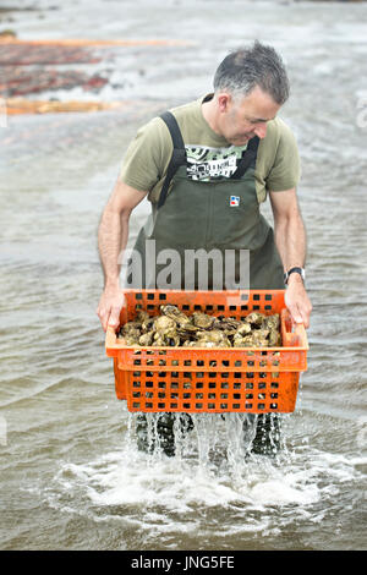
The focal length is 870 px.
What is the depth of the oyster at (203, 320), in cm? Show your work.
Endpoints: (192, 318), (215, 318)
True size ≈ 10.2 cm
Apparent size = 215 − 192 = 23 px
Depth = focal length × true size ÷ apparent size = 870 × 10.2 ÷ 23 = 385.8 cm
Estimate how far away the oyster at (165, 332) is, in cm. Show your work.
Endpoints: (165, 315), (165, 346)
True size ≈ 13.7 cm
Apparent size = 346 − 315 = 31 px
Depth = focal length × true size ÷ apparent size = 870 × 13.7 ÷ 31 = 384.5 cm
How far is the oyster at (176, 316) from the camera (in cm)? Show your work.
Endpoints: (161, 305), (189, 323)
True size ≈ 15.2 cm
Apparent size = √((189 − 161)² + (323 − 305)²) = 33 px
Depth = focal length × true size ÷ apparent size = 870 × 15.2 ÷ 33 = 400.7 cm
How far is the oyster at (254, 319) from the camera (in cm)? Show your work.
Endpoints: (244, 319), (264, 319)
True size ≈ 9.0 cm
Apparent size = 264 − 244 = 20 px
Depth = focal length × true size ÷ apparent size = 870 × 9.0 ÷ 20 = 391.5 cm
